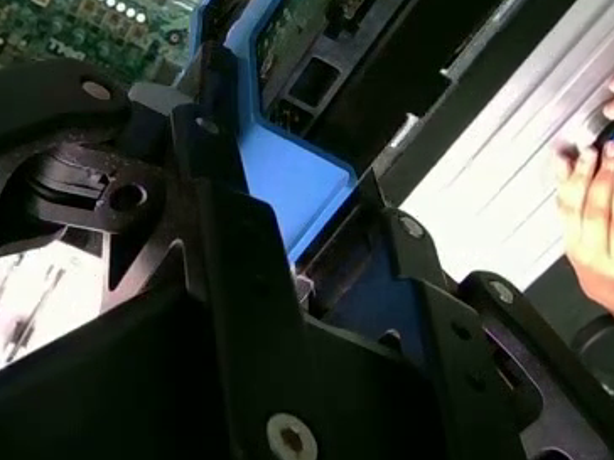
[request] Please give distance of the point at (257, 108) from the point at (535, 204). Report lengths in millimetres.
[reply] It comes to 490mm.
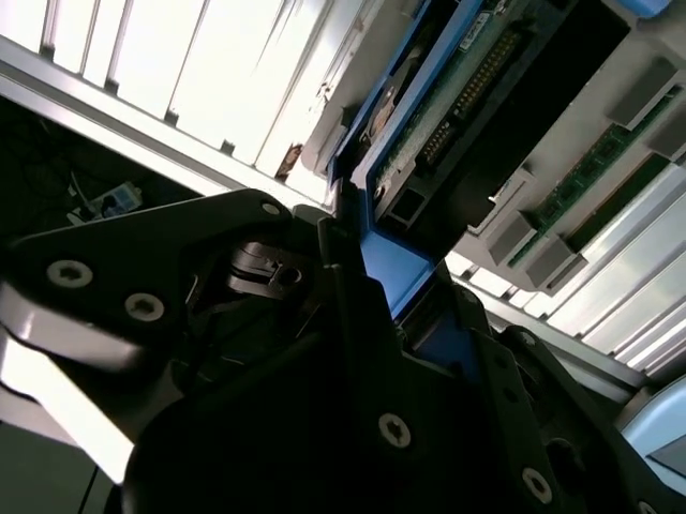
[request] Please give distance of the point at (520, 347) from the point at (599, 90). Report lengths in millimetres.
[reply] It comes to 205mm.
